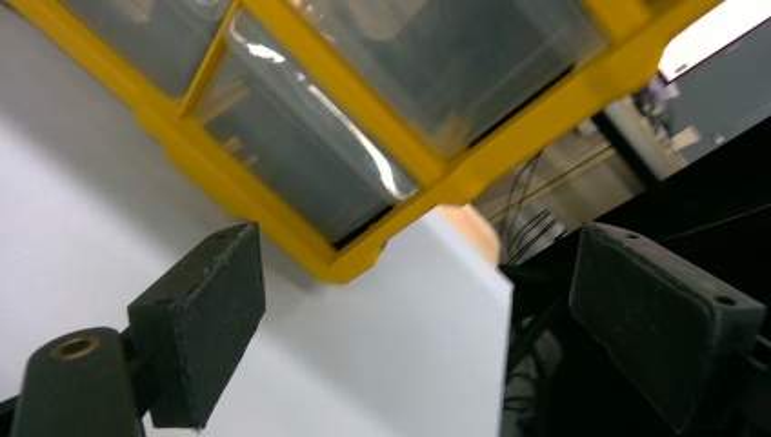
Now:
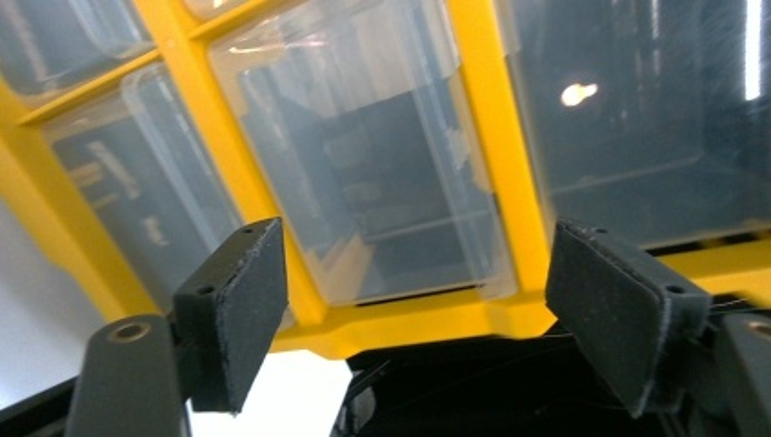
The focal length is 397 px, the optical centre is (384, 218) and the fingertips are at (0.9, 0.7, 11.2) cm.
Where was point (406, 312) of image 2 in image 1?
[510, 125]
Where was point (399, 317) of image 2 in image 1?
[507, 131]
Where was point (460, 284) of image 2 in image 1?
[554, 74]
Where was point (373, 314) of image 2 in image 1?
[484, 143]
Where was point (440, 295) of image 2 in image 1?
[540, 95]
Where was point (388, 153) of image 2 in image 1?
out of view
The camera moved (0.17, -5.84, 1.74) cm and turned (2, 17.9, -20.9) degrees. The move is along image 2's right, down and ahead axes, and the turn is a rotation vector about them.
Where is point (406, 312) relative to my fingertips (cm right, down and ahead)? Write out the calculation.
Match in image 1: (510, 125)
Lens distortion: small
With the camera's turn undone = (510, 125) rotated by (-2, -17.9, 20.9) degrees = (405, 170)
Shift in y = 170 - 312 = -142 px
Pixels from centre = 170 - 218 = -48 px
Depth = (focal length * move down - pixels from centre * move ahead) / shift = (397 * (-5.84) - (-48) * 1.74) / (-142) = (-2318.48 - (-83.52)) / (-142) = -2234.96 / (-142) = 15.7 cm
Right of the camera = (x - centre x) * depth / focal length = (406 - 384) * 15.7 / 397 = 0.9 cm
Down from the camera = (y - centre y) * depth / focal length = (312 - 218) * 15.7 / 397 = 3.7 cm
Offset = (right, down, depth) - fingertips = (0.9, 3.7, 15.7) - (0.9, 0.7, 11.2) = (0.0, 3.0, 4.5) cm
Between the fingers? no
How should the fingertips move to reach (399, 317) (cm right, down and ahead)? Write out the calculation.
Match in image 1: (507, 131)
Lens distortion: small
With the camera's turn undone = (507, 131) rotated by (-2, -17.9, 20.9) degrees = (400, 174)
Shift in y = 174 - 317 = -143 px
Pixels from centre = 174 - 218 = -44 px
Depth = (focal length * move down - pixels from centre * move ahead) / shift = (397 * (-5.84) - (-44) * 1.74) / (-143) = (-2318.48 - (-76.56)) / (-143) = -2241.92 / (-143) = 15.7 cm
Right of the camera = (x - centre x) * depth / focal length = (399 - 384) * 15.7 / 397 = 0.6 cm
Down from the camera = (y - centre y) * depth / focal length = (317 - 218) * 15.7 / 397 = 3.9 cm
Offset = (right, down, depth) - fingertips = (0.6, 3.9, 15.7) - (0.9, 0.7, 11.2) = (-0.3, 3.2, 4.5) cm
Between the fingers? no
